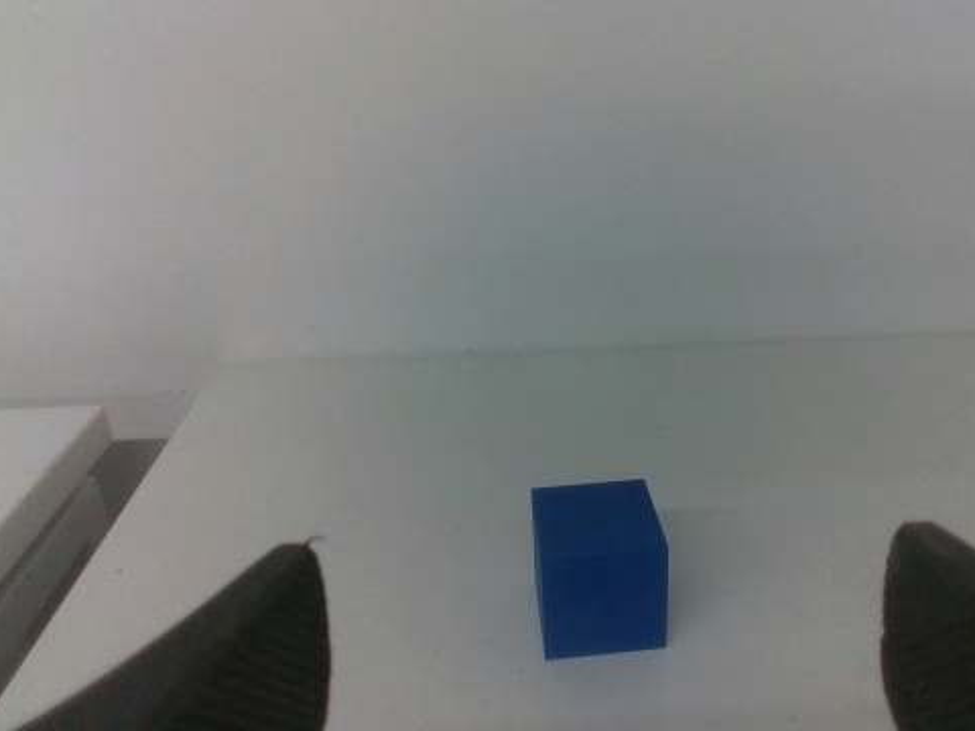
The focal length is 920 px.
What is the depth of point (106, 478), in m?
0.60
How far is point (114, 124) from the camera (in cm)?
56.5
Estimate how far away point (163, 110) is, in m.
0.56
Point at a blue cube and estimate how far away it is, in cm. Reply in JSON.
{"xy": [600, 565], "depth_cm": 35.4}
